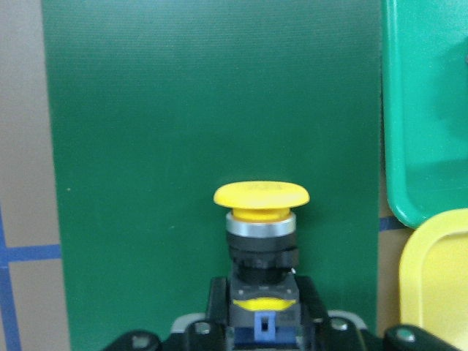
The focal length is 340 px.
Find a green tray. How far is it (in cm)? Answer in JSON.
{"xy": [425, 32], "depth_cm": 22.1}
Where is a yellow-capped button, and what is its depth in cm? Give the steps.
Location: (260, 200)
Edges: (214, 201), (308, 201)
Span in the image = 308 - 214 = 94 px
True span ≈ 3.9 cm
Distance = focal length · true span / span in the image = 340 · 3.9 / 94 = 14.1 cm
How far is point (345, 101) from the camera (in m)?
0.155
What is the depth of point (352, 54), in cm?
15.3
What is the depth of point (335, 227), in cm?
16.1
